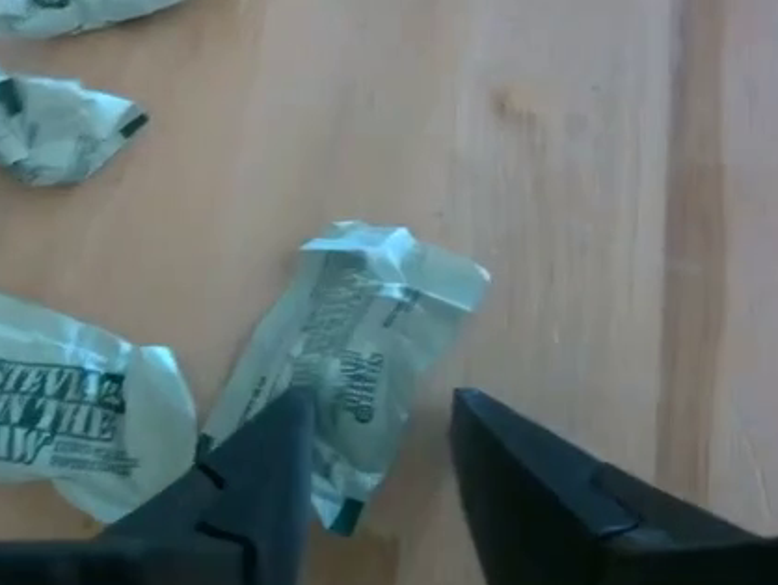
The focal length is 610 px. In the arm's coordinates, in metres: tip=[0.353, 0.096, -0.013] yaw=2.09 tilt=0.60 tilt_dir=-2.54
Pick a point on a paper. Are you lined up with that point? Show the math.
Paper: pixel (360, 326)
Spot straight below the gripper: (395, 420)
Gap right in the picture: about -0.006 m
Gap up in the picture: about 0.017 m
Picture right, in the arm's axes = (cos(yaw), sin(yaw)) = (cos(2.09), sin(2.09)) = (-0.496, 0.868)
Picture up, in the arm's axes = (-sin(yaw), cos(yaw)) = (-0.868, -0.496)
Move = gap right * picture right + gap up * picture up = -0.006 * (-0.496, 0.868) + 0.017 * (-0.868, -0.496) = (-0.012, -0.014) m
Target = tip + move = (0.353, 0.096) + (-0.012, -0.014) = (0.341, 0.082) m
Distance to move = sqrt((-0.012)^2 + (-0.014)^2) = 0.018 m
Lined up (within 0.02 m)? 0.018 < 0.02, so yes
